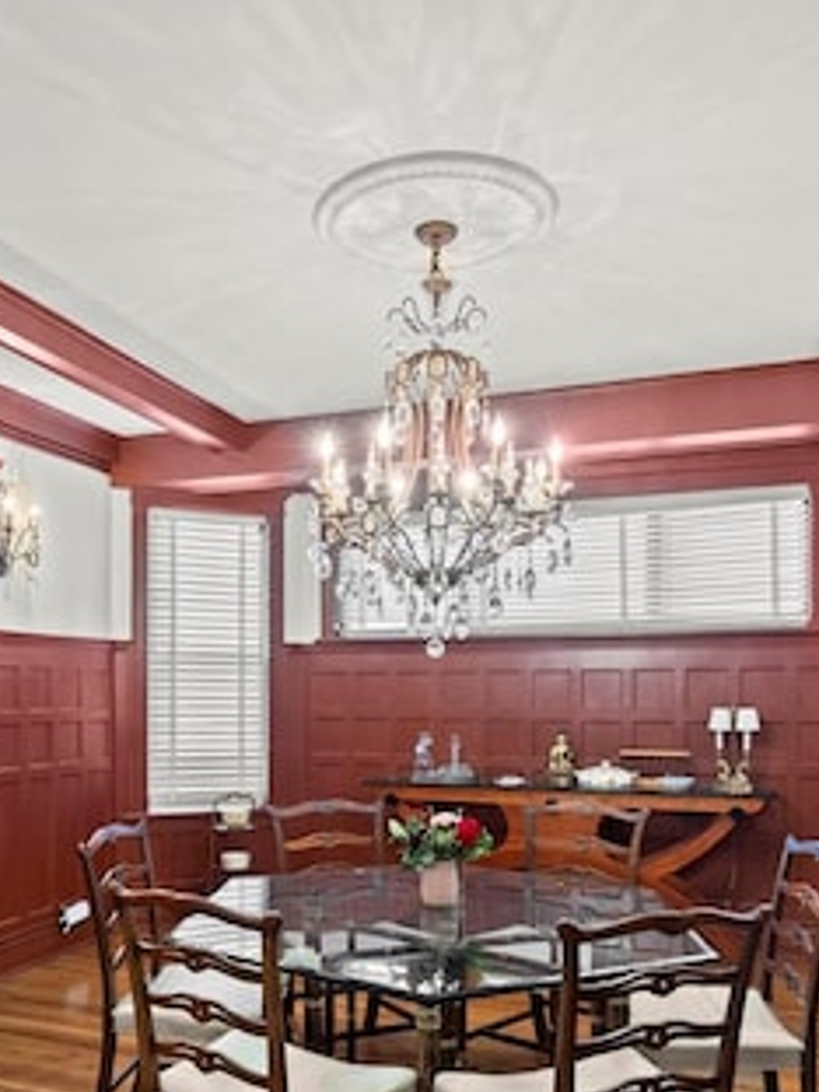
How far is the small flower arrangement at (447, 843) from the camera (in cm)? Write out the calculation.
Endpoints: (390, 844), (493, 833)
Actual size ≈ 30.0 cm
Size in pixels = √((493 - 390)² + (844 - 833)²) = 104 px
Focal length ≈ 1050 px
Depth = focal length · actual size / size in pixels = 1050 · 30.0 / 104 = 302.9 cm
